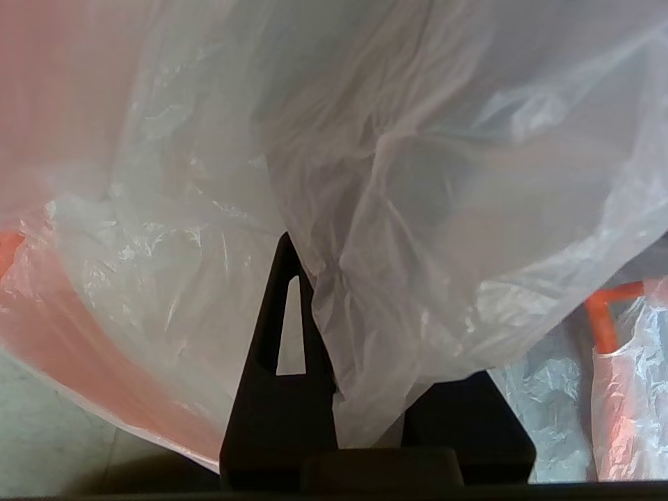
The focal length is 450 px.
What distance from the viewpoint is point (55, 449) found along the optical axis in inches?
17.29

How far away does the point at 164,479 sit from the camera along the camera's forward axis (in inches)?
19.28

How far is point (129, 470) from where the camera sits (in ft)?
1.584

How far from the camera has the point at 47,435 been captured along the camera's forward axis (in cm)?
42.6

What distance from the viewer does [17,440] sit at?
417 millimetres

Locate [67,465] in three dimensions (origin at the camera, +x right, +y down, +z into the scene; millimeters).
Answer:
(-284, 230, 456)

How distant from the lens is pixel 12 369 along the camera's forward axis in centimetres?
37.2

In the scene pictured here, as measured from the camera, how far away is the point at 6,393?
383 millimetres

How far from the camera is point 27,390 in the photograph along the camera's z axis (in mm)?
389

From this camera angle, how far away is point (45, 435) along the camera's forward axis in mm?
424
